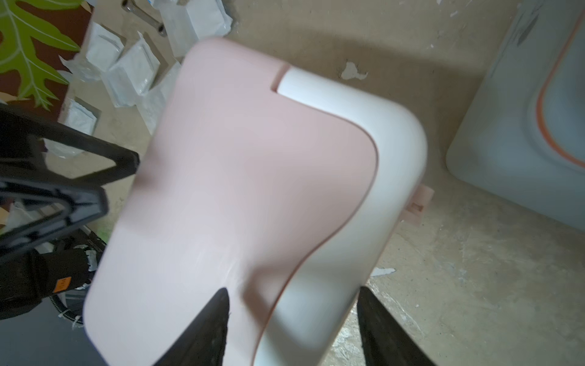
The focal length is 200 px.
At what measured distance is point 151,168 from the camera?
0.130 m

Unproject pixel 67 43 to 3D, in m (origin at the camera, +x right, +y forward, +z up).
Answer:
(-0.497, 0.456, 0.288)

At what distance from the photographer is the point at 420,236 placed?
215 millimetres

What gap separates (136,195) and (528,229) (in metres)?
0.326

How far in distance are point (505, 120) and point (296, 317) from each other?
0.257 metres

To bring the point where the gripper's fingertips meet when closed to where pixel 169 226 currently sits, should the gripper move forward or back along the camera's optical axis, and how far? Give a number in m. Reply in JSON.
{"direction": "forward", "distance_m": 0.026}

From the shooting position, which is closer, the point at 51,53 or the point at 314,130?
the point at 314,130

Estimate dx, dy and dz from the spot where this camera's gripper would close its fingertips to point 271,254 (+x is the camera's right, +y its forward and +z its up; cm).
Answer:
(-1.0, 0.4, 1.8)

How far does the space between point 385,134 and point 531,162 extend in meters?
0.208

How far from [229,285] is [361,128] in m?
0.096

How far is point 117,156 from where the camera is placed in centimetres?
15.1

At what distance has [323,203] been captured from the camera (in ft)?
0.311

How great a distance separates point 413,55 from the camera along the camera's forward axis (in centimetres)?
22.9

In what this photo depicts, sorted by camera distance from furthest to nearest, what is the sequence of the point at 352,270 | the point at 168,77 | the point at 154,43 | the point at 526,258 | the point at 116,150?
the point at 154,43 → the point at 168,77 → the point at 526,258 → the point at 116,150 → the point at 352,270

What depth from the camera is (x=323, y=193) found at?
95 millimetres

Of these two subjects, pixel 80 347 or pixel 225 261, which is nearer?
pixel 225 261

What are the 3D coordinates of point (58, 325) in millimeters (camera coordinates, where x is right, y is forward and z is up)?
(-438, 386, -252)

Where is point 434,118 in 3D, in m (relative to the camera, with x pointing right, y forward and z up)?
(0.153, 0.218, 0.063)

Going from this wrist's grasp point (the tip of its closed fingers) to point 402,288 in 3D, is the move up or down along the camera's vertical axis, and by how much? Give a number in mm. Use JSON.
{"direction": "down", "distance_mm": 54}

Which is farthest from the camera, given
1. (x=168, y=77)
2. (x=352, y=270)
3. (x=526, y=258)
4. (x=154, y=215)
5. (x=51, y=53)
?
(x=51, y=53)

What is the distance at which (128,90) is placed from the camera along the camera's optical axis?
36.0 cm

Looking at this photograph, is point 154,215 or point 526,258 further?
point 526,258

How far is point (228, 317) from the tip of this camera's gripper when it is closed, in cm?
3.5

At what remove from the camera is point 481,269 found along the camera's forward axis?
0.648ft

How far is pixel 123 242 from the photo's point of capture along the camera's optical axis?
0.437ft

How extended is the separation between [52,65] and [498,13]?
77.4cm

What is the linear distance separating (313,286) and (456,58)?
26.3 cm
